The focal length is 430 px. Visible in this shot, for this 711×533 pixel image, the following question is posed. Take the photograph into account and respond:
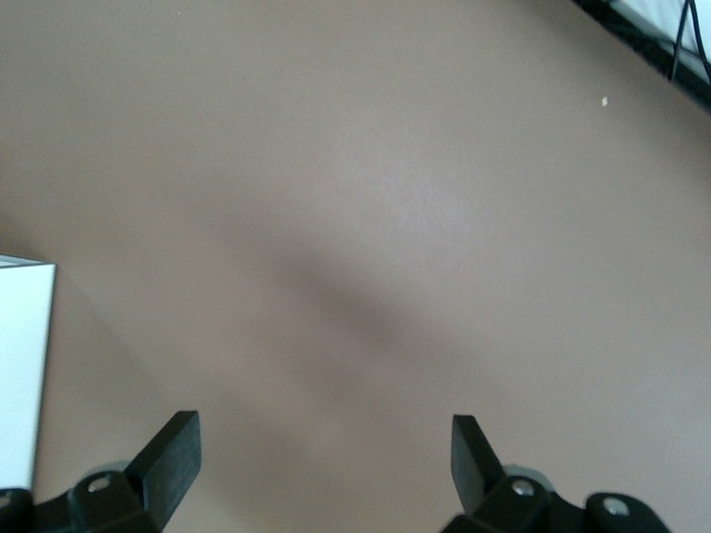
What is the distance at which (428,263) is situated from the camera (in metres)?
0.49

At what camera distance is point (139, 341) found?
0.53m

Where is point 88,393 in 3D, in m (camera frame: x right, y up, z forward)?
(-0.345, -0.160, 0.544)

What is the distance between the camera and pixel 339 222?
0.50m

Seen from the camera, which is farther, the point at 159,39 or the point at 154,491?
the point at 159,39

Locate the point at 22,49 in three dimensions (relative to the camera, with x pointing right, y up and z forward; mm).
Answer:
(-399, 260, 507)

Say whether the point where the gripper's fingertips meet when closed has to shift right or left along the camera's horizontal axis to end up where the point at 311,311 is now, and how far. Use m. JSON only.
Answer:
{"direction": "left", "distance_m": 0.044}

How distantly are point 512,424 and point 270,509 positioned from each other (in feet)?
1.05

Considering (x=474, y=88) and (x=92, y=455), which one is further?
(x=92, y=455)

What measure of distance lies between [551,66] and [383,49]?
0.18m

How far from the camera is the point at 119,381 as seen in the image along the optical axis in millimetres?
539

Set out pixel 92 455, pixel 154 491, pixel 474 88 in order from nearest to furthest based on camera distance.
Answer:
pixel 154 491 < pixel 474 88 < pixel 92 455

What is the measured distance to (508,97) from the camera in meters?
0.47

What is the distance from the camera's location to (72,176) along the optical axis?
51.8cm

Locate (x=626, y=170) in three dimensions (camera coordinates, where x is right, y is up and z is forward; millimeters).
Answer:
(294, 108, 468)

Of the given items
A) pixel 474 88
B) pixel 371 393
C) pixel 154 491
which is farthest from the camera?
pixel 371 393

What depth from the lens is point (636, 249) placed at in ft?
1.56

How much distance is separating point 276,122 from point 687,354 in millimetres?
537

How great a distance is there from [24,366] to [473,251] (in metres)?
0.54

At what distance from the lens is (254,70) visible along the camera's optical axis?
0.49 m

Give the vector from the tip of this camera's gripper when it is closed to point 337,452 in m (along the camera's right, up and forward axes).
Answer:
(-0.015, -0.166, 0.362)

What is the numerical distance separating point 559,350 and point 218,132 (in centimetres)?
46.9

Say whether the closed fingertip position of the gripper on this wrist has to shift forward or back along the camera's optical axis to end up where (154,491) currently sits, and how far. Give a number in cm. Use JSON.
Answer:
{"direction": "back", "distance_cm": 4.8}

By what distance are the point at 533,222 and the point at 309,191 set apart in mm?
257

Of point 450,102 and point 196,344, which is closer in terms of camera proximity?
point 450,102

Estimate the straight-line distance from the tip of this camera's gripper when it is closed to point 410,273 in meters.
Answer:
0.34

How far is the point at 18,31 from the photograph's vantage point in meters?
0.51
